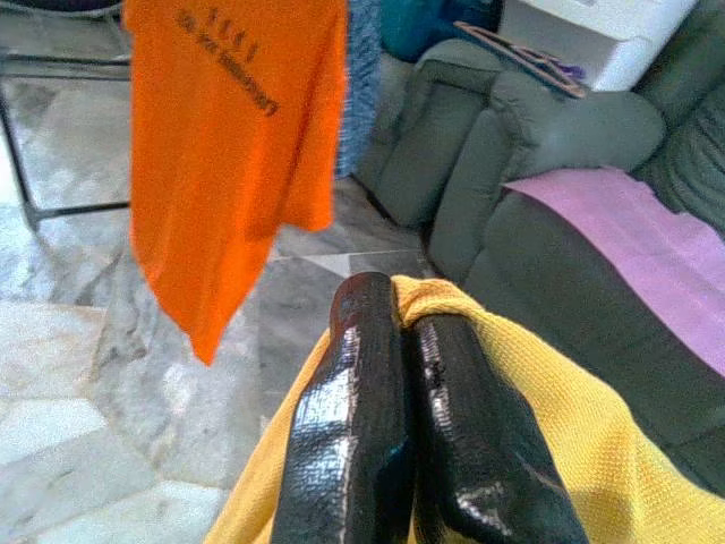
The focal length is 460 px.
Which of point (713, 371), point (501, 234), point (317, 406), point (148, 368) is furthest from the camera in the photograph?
point (501, 234)

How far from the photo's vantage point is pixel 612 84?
1.135 m

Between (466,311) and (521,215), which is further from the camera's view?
(521,215)

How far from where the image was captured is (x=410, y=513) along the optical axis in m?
0.062

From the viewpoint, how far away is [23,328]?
2.810ft

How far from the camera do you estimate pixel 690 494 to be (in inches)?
3.87

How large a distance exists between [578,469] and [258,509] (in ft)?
0.238

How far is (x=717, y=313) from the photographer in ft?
2.684

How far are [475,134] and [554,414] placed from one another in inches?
44.53

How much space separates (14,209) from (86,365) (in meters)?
0.460

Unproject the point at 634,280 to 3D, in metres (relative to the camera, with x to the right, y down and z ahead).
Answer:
(0.486, 0.016, 0.813)

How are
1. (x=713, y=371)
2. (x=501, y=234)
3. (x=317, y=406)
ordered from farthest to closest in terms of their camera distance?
1. (x=501, y=234)
2. (x=713, y=371)
3. (x=317, y=406)

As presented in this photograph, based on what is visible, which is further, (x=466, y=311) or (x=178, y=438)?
(x=178, y=438)

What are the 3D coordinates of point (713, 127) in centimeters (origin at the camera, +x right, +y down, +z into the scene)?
(84.8, -35.1, 109.8)

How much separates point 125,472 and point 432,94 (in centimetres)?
109.0

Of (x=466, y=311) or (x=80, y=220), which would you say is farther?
(x=80, y=220)

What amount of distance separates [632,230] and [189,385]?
0.945 m

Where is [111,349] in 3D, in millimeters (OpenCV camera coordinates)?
(-492, 152, 880)

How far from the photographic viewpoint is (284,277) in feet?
3.790

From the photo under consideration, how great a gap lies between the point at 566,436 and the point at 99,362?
94.6 cm

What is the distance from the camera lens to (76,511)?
0.693 m

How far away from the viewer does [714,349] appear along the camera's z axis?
0.748 metres

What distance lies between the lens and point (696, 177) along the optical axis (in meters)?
1.100
